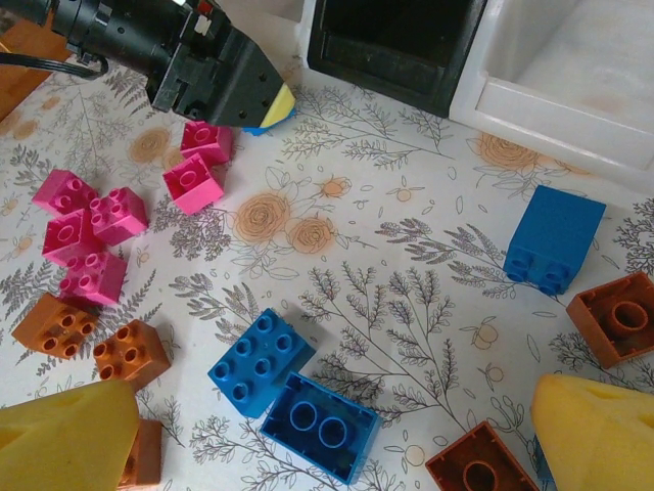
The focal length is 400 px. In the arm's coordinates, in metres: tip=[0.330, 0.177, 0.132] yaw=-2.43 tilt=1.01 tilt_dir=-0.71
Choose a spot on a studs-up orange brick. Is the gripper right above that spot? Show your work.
Studs-up orange brick: at (55, 327)
Spot straight below the gripper: (392, 442)
Gap right in the picture ~ -0.199 m
Gap up in the picture ~ 0.069 m
Picture right, in the arm's axes = (cos(yaw), sin(yaw)) = (cos(-2.43), sin(-2.43)) = (-0.757, -0.653)
Picture up, in the arm's axes = (-sin(yaw), cos(yaw)) = (0.653, -0.757)
Move = gap right * picture right + gap up * picture up = -0.199 * (-0.757, -0.653) + 0.069 * (0.653, -0.757) = (0.196, 0.078) m
Goal = tip + move = (0.330, 0.177) + (0.196, 0.078) = (0.526, 0.255) m
Length of the move = sqrt(0.196**2 + 0.078**2) = 0.211 m
Lined up (within 0.02 m)? 0.211 >= 0.02, so no
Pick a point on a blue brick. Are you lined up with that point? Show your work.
Blue brick: at (250, 373)
Spot straight below the gripper: (392, 442)
Gap right in the picture ~ -0.067 m
Gap up in the picture ~ 0.033 m
Picture right, in the arm's axes = (cos(yaw), sin(yaw)) = (cos(-2.43), sin(-2.43)) = (-0.757, -0.653)
Picture up, in the arm's axes = (-sin(yaw), cos(yaw)) = (0.653, -0.757)
Move = gap right * picture right + gap up * picture up = -0.067 * (-0.757, -0.653) + 0.033 * (0.653, -0.757) = (0.072, 0.019) m
Goal = tip + move = (0.330, 0.177) + (0.072, 0.019) = (0.402, 0.196) m
Length of the move = sqrt(0.072**2 + 0.019**2) = 0.074 m
Lined up (within 0.02 m)? 0.074 >= 0.02, so no
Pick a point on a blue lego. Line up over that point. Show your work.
Blue lego: at (553, 239)
Spot straight below the gripper: (392, 442)
Gap right in the picture ~ 0.087 m
Gap up in the picture ~ 0.079 m
Picture right, in the arm's axes = (cos(yaw), sin(yaw)) = (cos(-2.43), sin(-2.43)) = (-0.757, -0.653)
Picture up, in the arm's axes = (-sin(yaw), cos(yaw)) = (0.653, -0.757)
Move = gap right * picture right + gap up * picture up = 0.087 * (-0.757, -0.653) + 0.079 * (0.653, -0.757) = (-0.014, -0.117) m
Goal = tip + move = (0.330, 0.177) + (-0.014, -0.117) = (0.316, 0.060) m
Length of the move = sqrt((-0.014)**2 + (-0.117)**2) = 0.118 m
Already lined up (within 0.02 m)? 0.118 >= 0.02, so no
